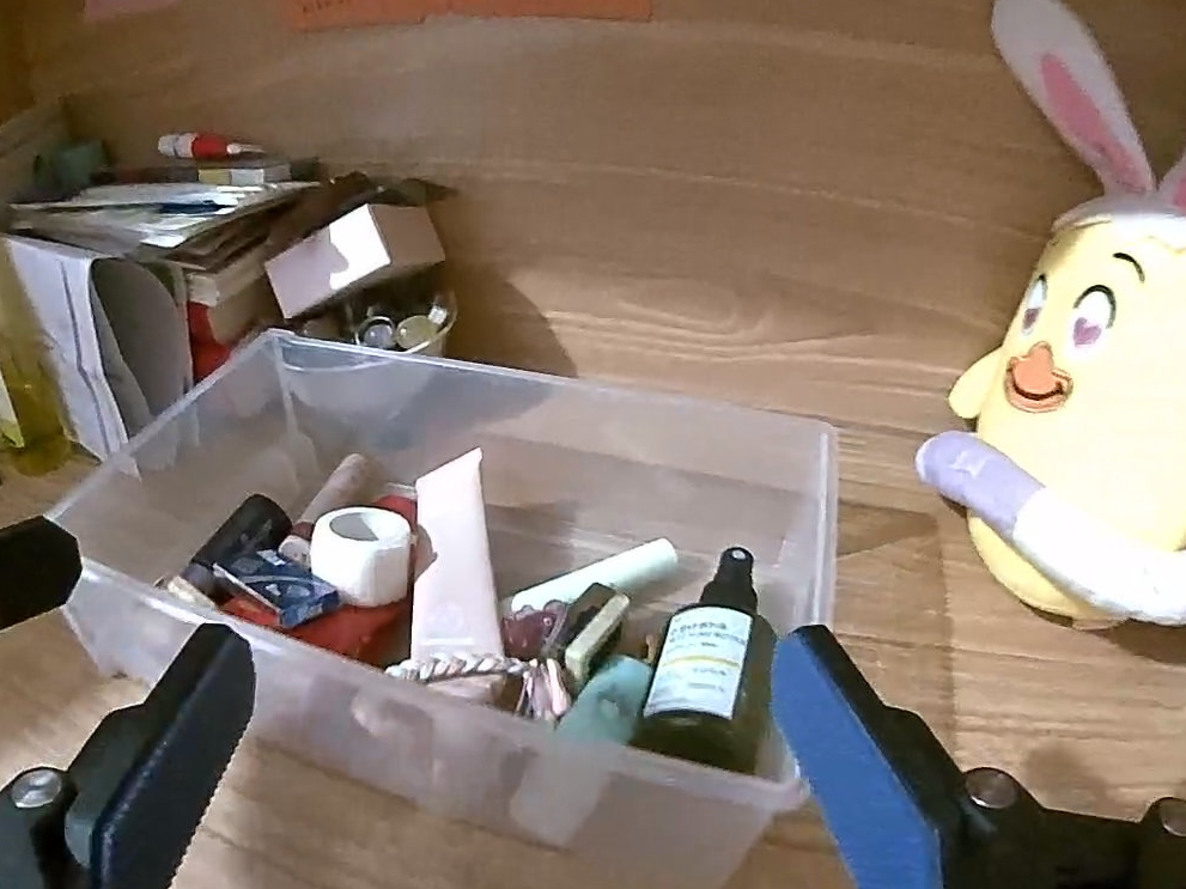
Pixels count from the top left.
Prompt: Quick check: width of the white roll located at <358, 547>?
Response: about 3.8 cm

